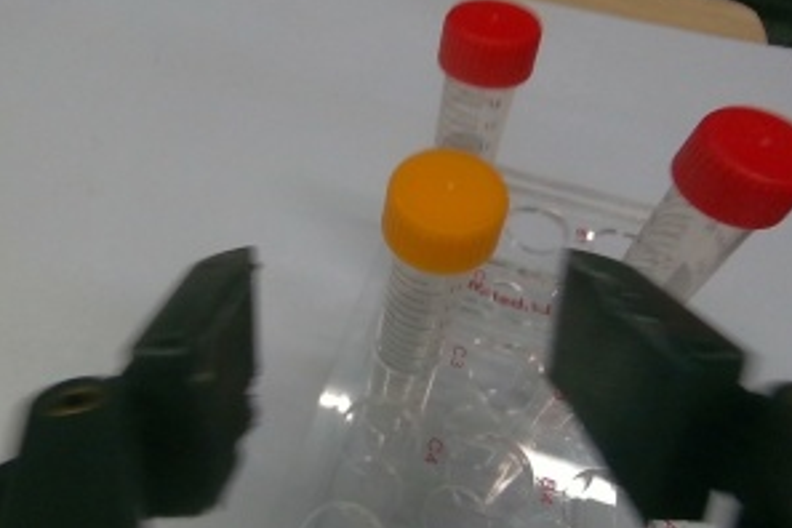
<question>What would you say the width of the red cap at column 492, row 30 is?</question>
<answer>About 1.8 centimetres, judging by the image.</answer>
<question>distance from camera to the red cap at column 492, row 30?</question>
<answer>Roughly 11.7 centimetres from the viewpoint.</answer>
